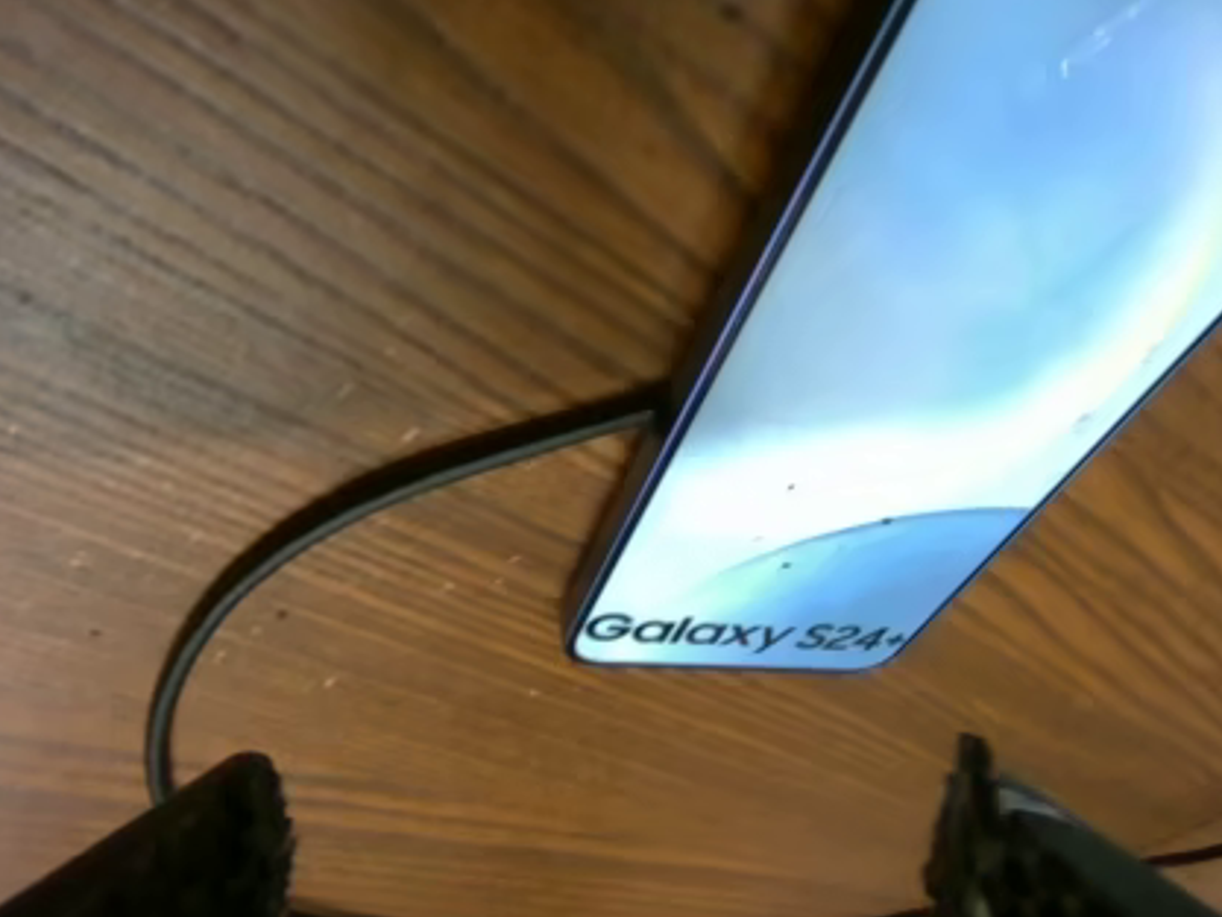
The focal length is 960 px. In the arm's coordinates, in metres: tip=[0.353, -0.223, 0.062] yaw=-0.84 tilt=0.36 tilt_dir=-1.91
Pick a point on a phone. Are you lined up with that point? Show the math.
Phone: pixel (1123, 104)
Where the gripper would land: (541, 375)
Error right in the picture ≈ 0.068 m
Error up in the picture ≈ 0.045 m
Picture right, in the arm's axes = (cos(yaw), sin(yaw)) = (cos(-0.84), sin(-0.84)) = (0.667, -0.745)
Picture up, in the arm's axes = (-sin(yaw), cos(yaw)) = (0.745, 0.667)
Move = error right × picture right + error up × picture up = 0.068 × (0.667, -0.745) + 0.045 × (0.745, 0.667) = (0.079, -0.021) m
New position = tip + move = (0.353, -0.223) + (0.079, -0.021) = (0.432, -0.244) m
Distance to move = √(0.079² + (-0.021)²) = 0.082 m
Lined up (within 0.02 m)? 0.082 ≥ 0.02, so no
